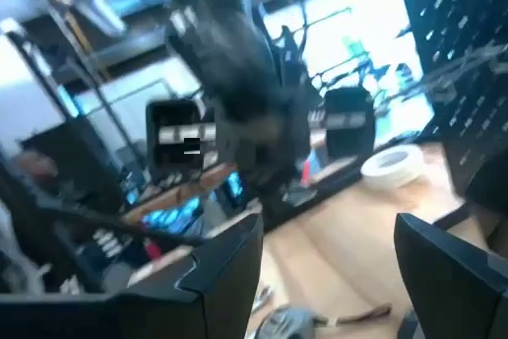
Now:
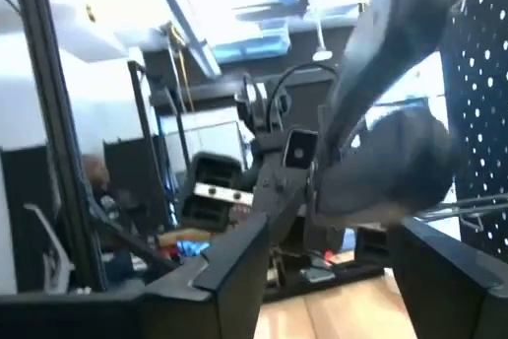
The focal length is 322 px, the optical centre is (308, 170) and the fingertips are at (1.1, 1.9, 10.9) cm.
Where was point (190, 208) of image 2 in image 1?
[161, 155]
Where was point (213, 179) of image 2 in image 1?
[173, 122]
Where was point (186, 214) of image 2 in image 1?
[160, 162]
